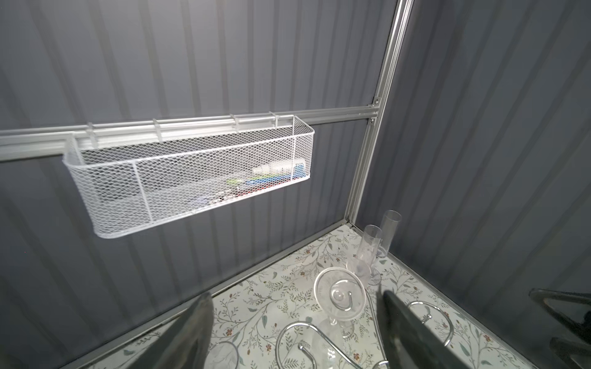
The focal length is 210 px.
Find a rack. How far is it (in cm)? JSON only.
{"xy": [144, 185], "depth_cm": 29.3}
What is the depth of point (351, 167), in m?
0.826
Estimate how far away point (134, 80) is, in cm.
33.2
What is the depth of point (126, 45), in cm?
31.0
